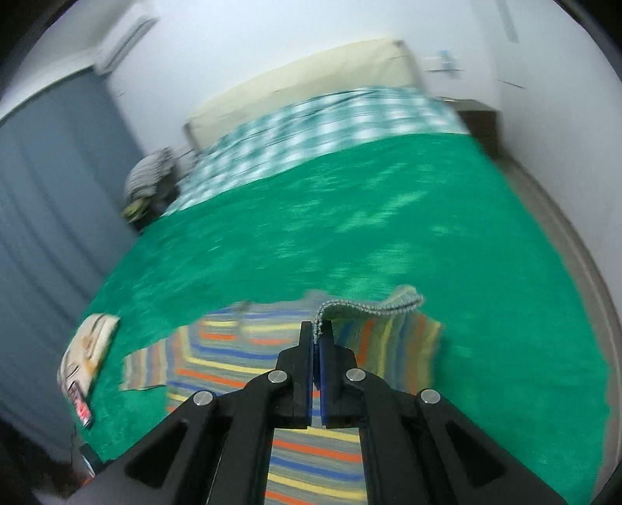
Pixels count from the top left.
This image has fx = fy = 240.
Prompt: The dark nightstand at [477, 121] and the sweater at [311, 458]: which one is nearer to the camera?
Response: sweater

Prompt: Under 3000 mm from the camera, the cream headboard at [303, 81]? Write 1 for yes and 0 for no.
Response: 1

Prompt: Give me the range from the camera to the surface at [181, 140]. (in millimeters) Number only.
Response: 1720

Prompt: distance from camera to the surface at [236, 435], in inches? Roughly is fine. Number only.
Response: 2

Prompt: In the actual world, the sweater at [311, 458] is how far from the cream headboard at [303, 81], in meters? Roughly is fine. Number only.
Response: 1.61

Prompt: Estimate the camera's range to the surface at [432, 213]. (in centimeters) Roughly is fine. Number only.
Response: 43

